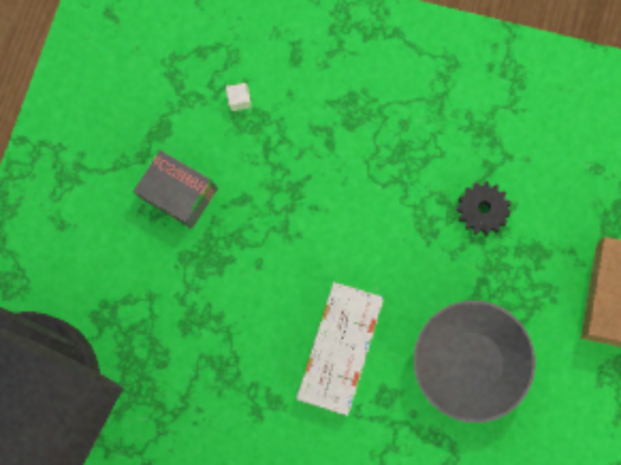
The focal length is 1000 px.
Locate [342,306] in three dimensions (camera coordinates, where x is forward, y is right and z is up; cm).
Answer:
(100.5, 3.3, -7.4)

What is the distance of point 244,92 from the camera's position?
106.0 centimetres

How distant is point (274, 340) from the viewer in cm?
102.6

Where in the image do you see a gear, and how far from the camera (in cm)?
(487, 199), 102.0 cm

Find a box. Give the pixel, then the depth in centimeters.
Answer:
(340, 348), 99.6 centimeters

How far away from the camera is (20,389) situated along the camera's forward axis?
0.67 m

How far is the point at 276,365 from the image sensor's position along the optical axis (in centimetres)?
102.1

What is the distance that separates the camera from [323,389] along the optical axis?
0.99 meters

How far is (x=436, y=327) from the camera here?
0.99m

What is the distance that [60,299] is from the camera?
1.05 m

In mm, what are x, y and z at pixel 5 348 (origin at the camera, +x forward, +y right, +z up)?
(678, -203, -78)

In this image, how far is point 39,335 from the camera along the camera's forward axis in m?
0.90
